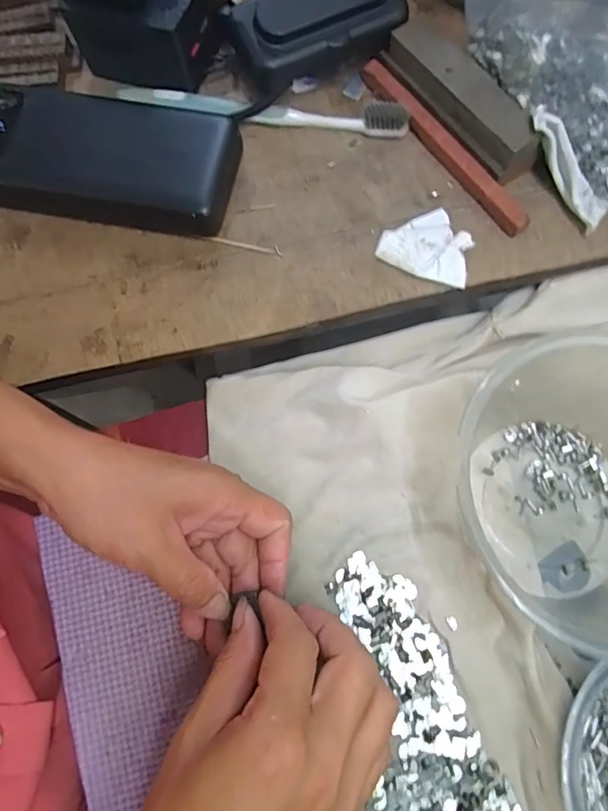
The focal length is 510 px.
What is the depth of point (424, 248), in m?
0.295
